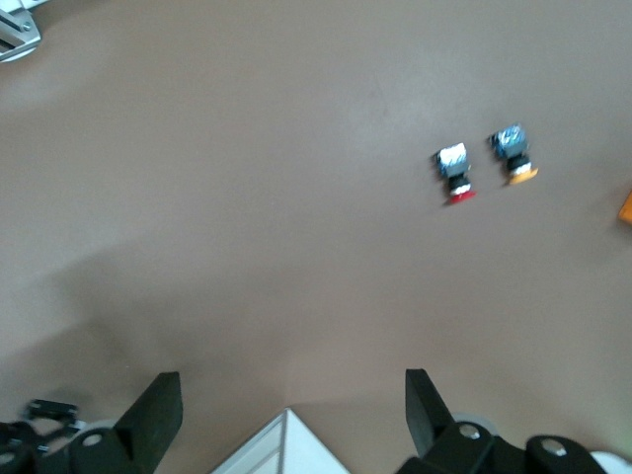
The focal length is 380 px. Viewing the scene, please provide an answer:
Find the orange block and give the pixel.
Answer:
(627,209)

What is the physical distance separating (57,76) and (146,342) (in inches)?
15.91

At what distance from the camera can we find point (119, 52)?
0.533m

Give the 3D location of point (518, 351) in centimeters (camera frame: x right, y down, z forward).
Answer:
(31.6, 17.7, 59.7)

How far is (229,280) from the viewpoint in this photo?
573 millimetres

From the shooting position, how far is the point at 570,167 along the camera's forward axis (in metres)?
0.564

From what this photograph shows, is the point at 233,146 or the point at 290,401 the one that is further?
the point at 290,401

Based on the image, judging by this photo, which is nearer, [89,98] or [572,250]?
[89,98]

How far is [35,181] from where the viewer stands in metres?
0.550

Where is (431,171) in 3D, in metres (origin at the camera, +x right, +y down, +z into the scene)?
(0.165, -0.099, 0.561)

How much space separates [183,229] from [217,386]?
248 mm

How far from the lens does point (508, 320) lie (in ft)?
1.937

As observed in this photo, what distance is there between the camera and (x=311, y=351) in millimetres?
588

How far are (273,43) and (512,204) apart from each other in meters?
0.420

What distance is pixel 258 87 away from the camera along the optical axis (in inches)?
21.35

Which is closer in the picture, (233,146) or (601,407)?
(233,146)

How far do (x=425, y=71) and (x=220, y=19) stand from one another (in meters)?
0.298

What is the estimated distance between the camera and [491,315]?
58.9cm
